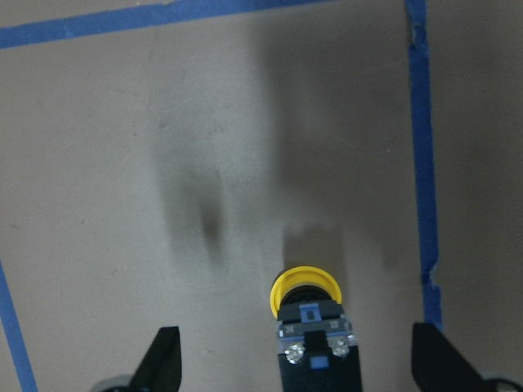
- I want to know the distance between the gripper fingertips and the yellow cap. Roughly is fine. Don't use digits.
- five centimetres
